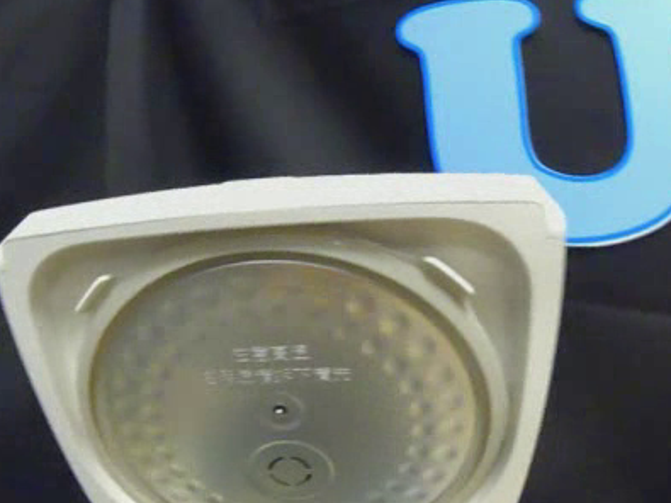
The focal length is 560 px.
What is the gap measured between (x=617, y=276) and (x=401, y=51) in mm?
338

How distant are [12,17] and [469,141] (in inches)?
32.00

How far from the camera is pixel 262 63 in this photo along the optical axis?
613 millimetres

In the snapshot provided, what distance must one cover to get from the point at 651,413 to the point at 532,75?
0.404m

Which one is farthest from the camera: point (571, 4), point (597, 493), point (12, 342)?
point (12, 342)

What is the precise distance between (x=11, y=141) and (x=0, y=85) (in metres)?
0.123

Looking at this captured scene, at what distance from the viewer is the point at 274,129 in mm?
623

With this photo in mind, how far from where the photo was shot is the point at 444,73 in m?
0.522

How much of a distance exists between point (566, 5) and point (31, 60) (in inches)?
31.06

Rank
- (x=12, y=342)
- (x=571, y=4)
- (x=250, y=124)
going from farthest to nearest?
(x=12, y=342) → (x=250, y=124) → (x=571, y=4)

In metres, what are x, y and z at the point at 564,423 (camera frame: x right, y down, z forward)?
(0.251, 0.203, 0.523)

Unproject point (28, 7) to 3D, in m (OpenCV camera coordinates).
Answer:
(-0.513, -0.502, 0.739)

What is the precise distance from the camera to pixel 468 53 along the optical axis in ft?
1.658

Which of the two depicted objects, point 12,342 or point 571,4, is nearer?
point 571,4

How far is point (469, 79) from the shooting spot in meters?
0.512

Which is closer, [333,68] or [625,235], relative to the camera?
[625,235]

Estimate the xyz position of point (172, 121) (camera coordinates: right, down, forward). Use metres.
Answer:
(-0.212, -0.201, 0.683)

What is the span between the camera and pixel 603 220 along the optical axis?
0.481 m

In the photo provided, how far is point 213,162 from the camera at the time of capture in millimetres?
667

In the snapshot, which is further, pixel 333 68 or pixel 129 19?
pixel 129 19

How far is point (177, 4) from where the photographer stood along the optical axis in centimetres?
64.1

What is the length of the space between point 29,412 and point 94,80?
62.5 cm

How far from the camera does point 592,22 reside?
44.3 centimetres
